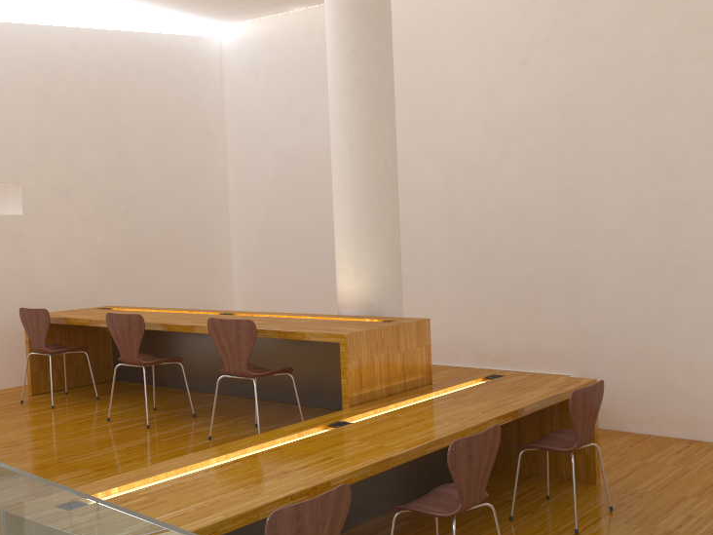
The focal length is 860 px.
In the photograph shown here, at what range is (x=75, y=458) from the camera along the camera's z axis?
4.57m

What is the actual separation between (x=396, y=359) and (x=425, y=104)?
2.98m

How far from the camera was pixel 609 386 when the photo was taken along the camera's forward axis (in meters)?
6.24

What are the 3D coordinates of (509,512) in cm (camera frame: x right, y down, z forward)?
(81, 129, 456)

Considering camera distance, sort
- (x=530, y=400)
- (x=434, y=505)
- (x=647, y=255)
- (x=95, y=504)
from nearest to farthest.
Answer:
(x=95, y=504) < (x=434, y=505) < (x=530, y=400) < (x=647, y=255)

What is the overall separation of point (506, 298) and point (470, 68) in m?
1.84

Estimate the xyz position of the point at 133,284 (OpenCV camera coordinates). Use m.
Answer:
(-2.02, 0.15, 7.82)

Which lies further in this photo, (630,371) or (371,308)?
(630,371)

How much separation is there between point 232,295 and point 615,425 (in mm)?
4091

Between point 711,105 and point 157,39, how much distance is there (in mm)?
4926

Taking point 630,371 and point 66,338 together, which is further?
point 66,338

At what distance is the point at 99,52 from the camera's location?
7558 millimetres

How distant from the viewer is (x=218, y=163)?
339 inches

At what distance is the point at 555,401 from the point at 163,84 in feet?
16.9

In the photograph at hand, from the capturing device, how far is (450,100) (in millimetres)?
6956

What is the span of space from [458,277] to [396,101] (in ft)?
5.19

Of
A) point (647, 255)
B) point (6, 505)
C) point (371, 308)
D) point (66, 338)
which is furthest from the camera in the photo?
point (66, 338)

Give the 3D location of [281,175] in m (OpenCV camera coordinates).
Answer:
(-0.71, -0.87, 8.20)

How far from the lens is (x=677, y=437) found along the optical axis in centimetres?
595

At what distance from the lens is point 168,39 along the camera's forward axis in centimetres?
814

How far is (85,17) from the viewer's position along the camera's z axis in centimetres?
758

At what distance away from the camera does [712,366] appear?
227 inches

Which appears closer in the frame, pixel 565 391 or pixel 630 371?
pixel 565 391
